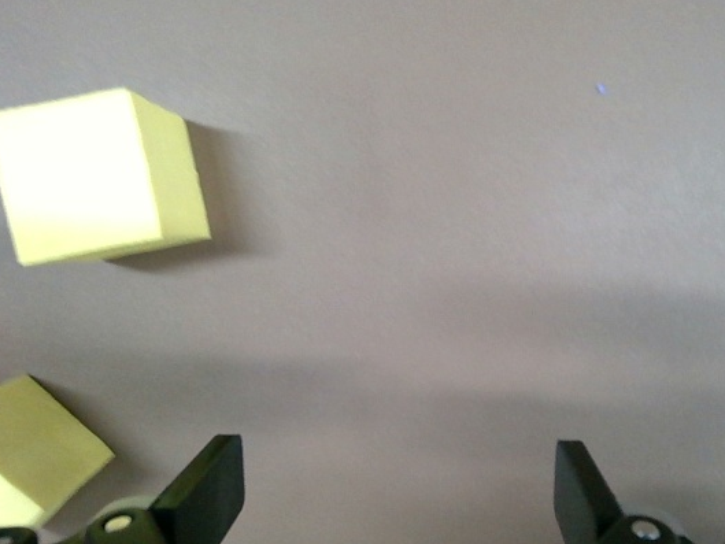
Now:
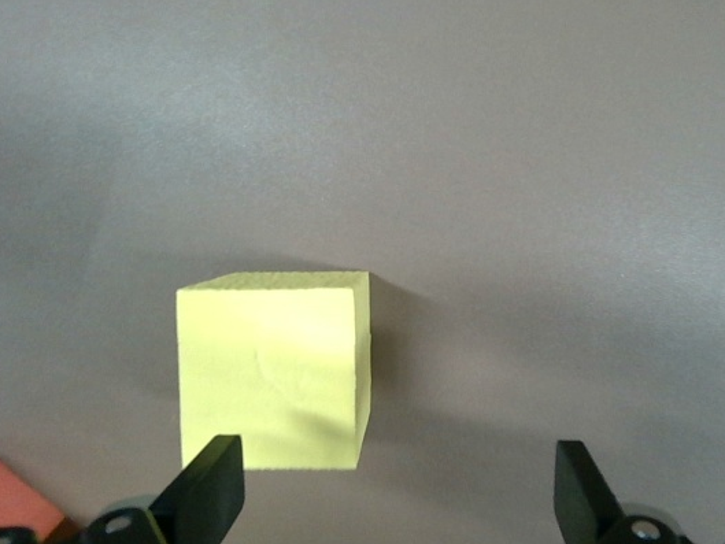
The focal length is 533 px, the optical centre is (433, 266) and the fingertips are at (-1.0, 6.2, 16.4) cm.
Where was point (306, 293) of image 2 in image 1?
[89, 100]
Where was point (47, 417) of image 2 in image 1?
out of view
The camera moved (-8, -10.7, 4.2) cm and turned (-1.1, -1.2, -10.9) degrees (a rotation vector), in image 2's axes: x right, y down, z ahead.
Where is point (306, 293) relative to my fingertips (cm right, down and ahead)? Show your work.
Same point in image 1: (89, 100)
Lens distortion: small
With the camera's turn undone = (89, 100) rotated by (1.1, 1.2, 10.9) degrees = (140, 30)
Parallax in y = 30 − 293 = -263 px
Pixels from centre = 30 − 266 = -236 px
Depth = (focal length × move down − pixels from centre × move ahead) ÷ parallax = (533 × (-10.7) − (-236) × 4.2) ÷ (-263) = (-5703.1 − (-991.2)) ÷ (-263) = -4711.9 ÷ (-263) = 17.9 cm
Right of the camera = (x − centre x) × depth ÷ focal length = (306 − 433) × 17.9 ÷ 533 = -4.3 cm
Down from the camera = (y − centre y) × depth ÷ focal length = (293 − 266) × 17.9 ÷ 533 = 0.9 cm
From the fingertips = (right, down, depth) − fingertips = (-4.3, 0.9, 17.9) − (-1.0, 6.2, 16.4) = (-3.3, -5.3, 1.5) cm
Between the fingers? no
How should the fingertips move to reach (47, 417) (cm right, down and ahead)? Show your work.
Same point in image 1: out of view, so can't triangulate
Depth ≈ 24.0 cm
Right of the camera ≈ -17.6 cm
Down from the camera ≈ 6.9 cm
From the fingertips = (right, down, depth) − fingertips = (-17.6, 6.9, 24.0) − (-1.0, 6.2, 16.4) = (-16.6, 0.7, 7.6) cm
Between the fingers? no
